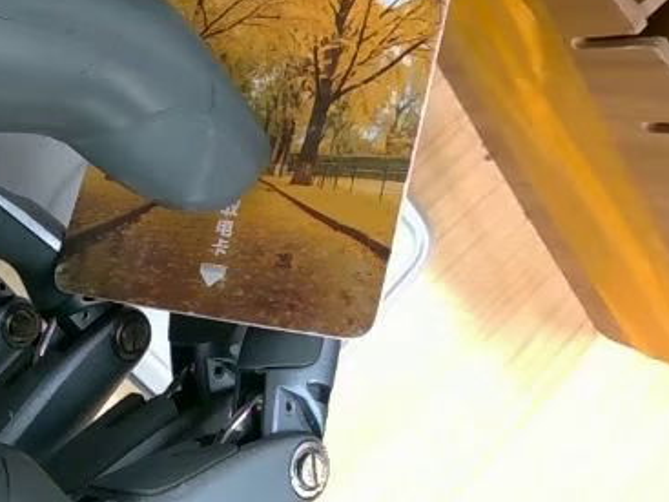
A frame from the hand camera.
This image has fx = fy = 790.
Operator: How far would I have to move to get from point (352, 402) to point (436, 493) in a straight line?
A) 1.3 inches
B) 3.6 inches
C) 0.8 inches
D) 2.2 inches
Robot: D) 2.2 inches
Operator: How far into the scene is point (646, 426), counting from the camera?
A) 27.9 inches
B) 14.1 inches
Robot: B) 14.1 inches
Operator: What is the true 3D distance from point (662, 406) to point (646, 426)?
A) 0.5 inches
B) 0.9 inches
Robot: A) 0.5 inches
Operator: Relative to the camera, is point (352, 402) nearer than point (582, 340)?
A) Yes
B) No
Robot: A) Yes
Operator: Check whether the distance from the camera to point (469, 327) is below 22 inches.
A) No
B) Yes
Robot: B) Yes
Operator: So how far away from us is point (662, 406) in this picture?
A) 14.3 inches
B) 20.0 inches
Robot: A) 14.3 inches
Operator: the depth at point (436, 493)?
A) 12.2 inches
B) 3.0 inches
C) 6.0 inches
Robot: A) 12.2 inches
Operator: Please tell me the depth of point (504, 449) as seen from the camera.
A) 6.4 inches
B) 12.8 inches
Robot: B) 12.8 inches
